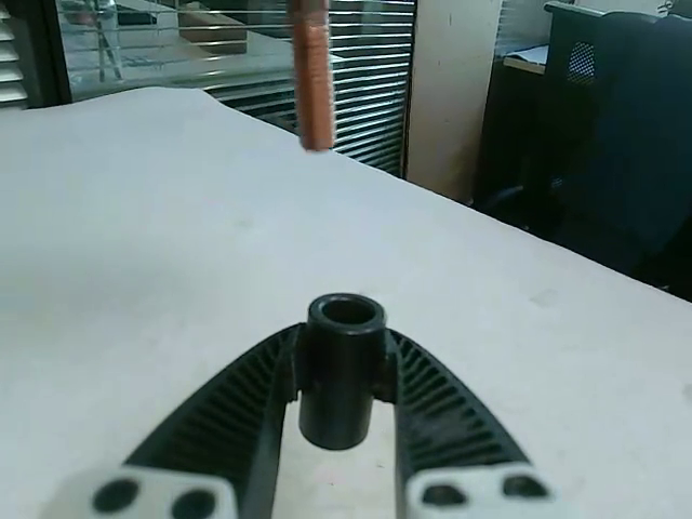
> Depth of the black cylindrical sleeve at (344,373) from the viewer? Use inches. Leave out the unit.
4.7
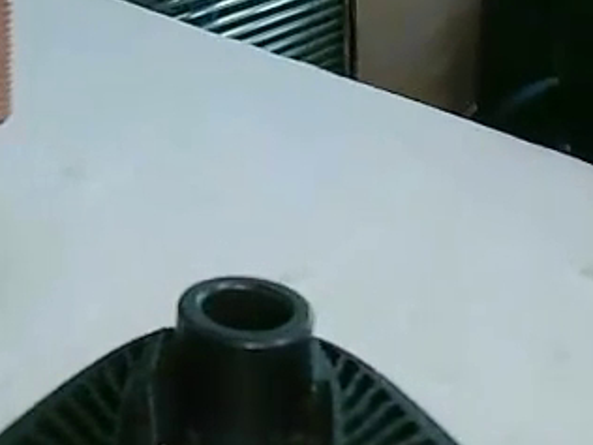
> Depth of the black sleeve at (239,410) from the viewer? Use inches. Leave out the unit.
4.7
